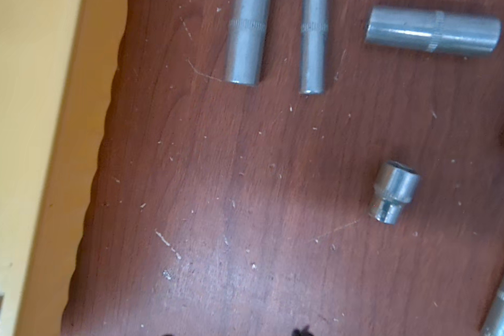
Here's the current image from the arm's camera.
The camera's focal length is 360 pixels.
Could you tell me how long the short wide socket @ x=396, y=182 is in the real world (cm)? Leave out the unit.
2.4

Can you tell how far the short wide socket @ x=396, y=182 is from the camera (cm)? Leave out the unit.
14.4

